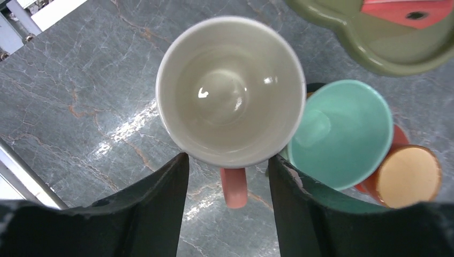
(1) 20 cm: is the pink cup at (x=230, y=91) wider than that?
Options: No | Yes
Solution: No
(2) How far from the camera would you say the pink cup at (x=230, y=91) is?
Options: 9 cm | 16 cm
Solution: 16 cm
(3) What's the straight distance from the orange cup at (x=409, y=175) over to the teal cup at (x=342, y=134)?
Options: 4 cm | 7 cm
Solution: 7 cm
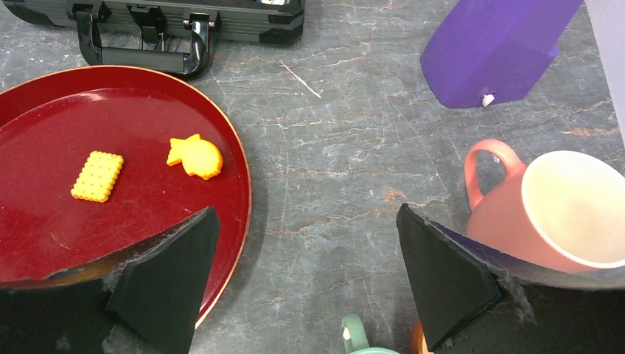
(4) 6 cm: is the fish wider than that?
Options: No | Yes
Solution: No
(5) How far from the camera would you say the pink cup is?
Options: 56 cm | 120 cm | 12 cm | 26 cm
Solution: 26 cm
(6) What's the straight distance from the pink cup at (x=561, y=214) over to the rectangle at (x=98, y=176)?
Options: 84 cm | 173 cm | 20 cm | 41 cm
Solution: 41 cm
